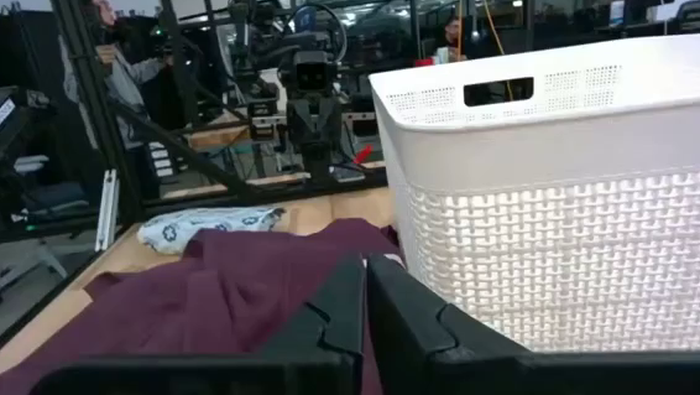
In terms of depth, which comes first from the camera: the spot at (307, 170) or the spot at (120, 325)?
the spot at (120, 325)
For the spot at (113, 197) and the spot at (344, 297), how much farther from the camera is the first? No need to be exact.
approx. 59 cm
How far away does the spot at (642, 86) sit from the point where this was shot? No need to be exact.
approx. 40 cm
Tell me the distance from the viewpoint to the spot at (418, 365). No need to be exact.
approx. 6 cm
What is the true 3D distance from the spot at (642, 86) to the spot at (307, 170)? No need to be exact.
approx. 51 cm
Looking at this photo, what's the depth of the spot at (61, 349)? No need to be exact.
approx. 34 cm
